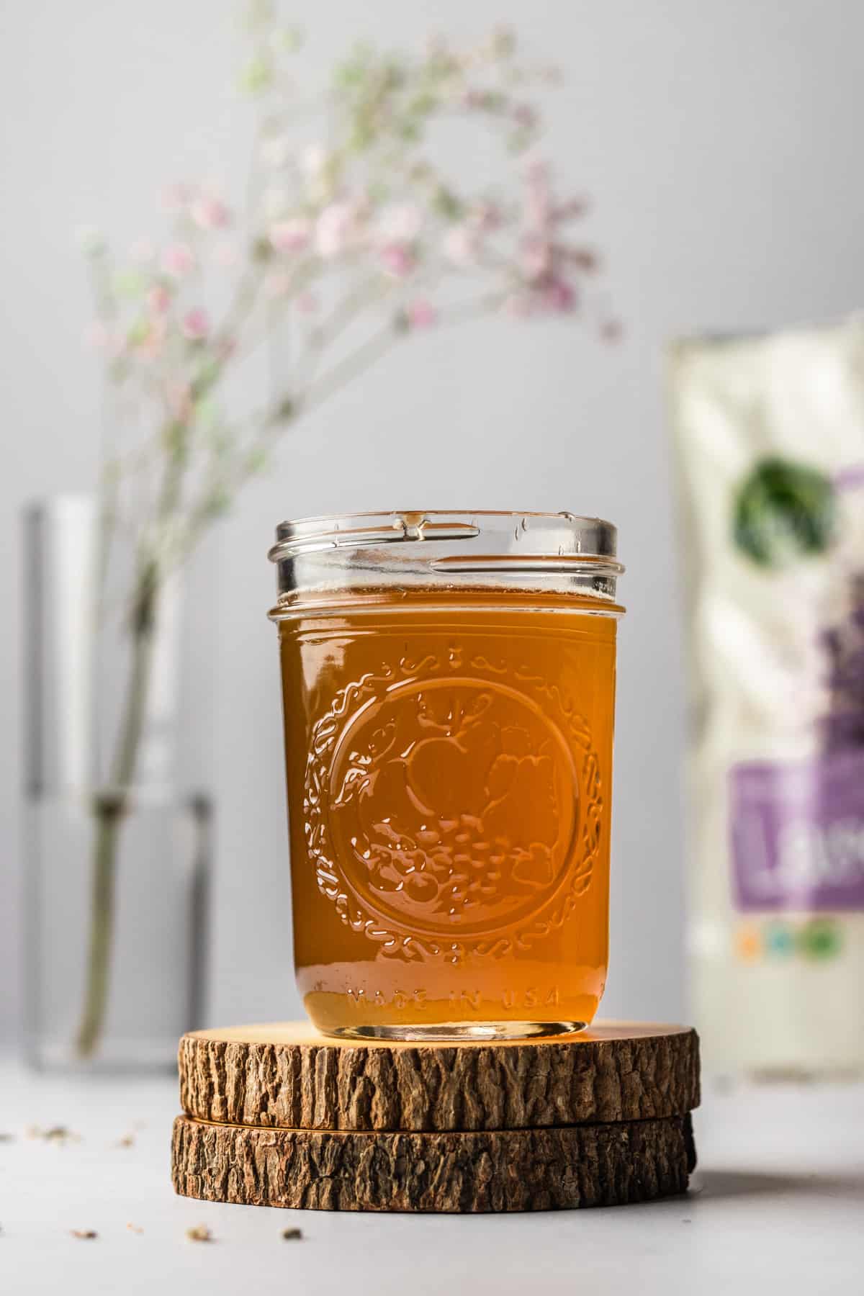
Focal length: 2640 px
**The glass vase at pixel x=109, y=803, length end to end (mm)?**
166mm.

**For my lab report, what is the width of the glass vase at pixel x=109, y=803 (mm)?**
Around 52mm across.

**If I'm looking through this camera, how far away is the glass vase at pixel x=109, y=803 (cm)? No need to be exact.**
77cm.

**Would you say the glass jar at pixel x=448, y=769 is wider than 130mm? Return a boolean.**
false

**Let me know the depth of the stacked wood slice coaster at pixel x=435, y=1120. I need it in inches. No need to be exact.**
The depth is 19in.

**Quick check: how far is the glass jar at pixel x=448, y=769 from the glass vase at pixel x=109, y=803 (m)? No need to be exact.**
~0.29m

